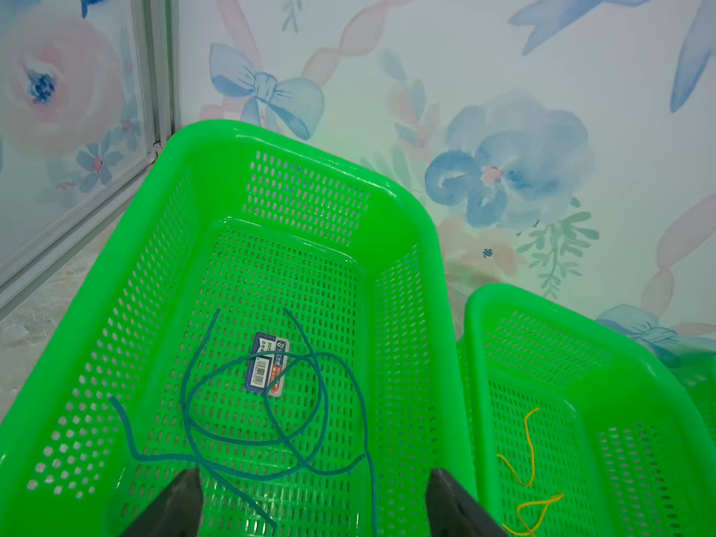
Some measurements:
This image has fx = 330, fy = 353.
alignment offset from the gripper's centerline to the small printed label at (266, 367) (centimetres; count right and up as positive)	[-4.6, -10.4]
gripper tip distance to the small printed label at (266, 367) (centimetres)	21.3
